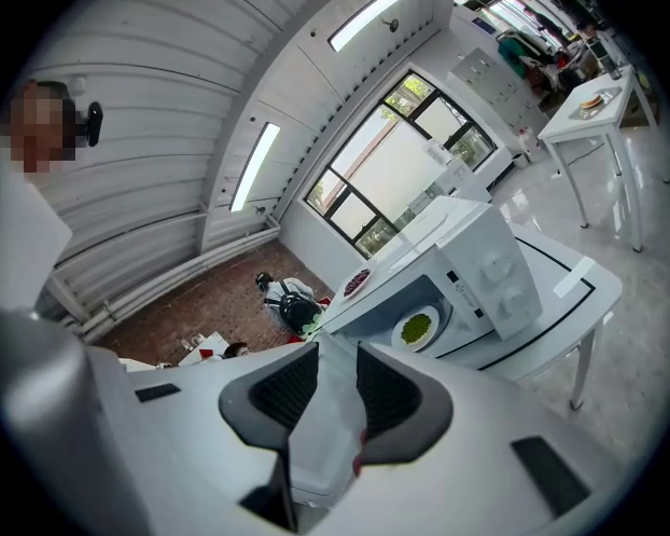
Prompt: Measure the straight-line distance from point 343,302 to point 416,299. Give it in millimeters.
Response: 247

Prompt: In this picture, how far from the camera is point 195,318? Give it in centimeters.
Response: 191.8

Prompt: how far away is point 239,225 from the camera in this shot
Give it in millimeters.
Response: 2986

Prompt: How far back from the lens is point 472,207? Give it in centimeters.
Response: 19.7

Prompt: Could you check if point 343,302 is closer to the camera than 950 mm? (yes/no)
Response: Yes.

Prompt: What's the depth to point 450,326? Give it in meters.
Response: 0.321

